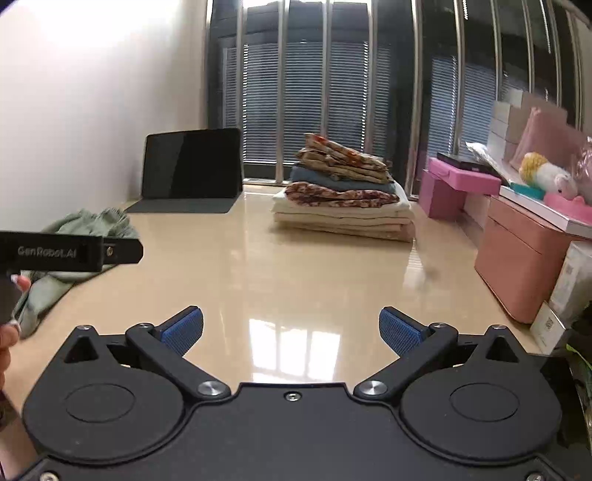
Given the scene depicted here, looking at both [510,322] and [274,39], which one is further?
[274,39]

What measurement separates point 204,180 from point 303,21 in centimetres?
55.6

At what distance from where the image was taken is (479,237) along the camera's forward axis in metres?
0.465

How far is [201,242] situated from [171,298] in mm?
166

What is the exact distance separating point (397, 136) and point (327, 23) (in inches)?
15.44

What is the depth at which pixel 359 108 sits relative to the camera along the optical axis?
2.343 feet

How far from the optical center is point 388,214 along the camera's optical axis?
1.509 ft

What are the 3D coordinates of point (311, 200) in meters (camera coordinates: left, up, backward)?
(-0.032, 0.074, -0.479)

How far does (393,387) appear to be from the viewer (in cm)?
5.5

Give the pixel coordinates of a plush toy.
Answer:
[548,176]

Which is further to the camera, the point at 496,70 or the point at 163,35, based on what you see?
the point at 163,35

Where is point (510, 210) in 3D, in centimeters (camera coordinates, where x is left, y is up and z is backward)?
(-30.0, 4.4, -29.2)

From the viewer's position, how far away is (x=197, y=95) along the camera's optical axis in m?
0.834

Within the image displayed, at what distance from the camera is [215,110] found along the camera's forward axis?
818mm

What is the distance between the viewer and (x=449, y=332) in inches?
3.05

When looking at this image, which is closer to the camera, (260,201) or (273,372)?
(273,372)

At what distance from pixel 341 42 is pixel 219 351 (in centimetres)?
81.9

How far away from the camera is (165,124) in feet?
2.548
